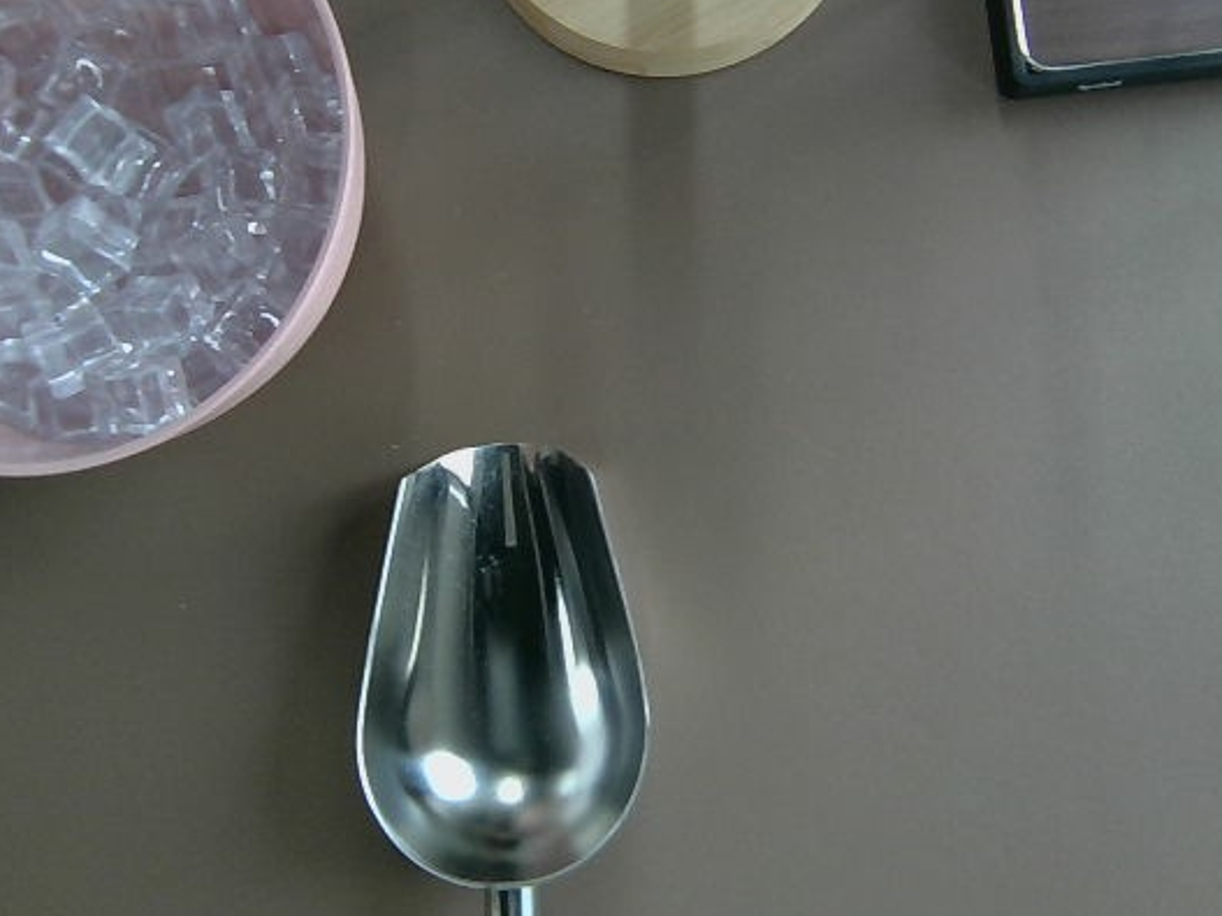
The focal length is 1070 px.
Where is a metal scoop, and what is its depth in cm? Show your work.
Position in the image: (502, 678)
Edges: (495, 891), (514, 446)
Apparent size = √((514 − 495)² + (891 − 446)²) = 445 px
True size ≈ 14.9 cm
Depth = focal length × true size / apparent size = 1070 × 14.9 / 445 = 35.8 cm
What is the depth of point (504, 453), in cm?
39.5
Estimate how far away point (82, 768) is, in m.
0.400
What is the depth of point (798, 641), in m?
0.391
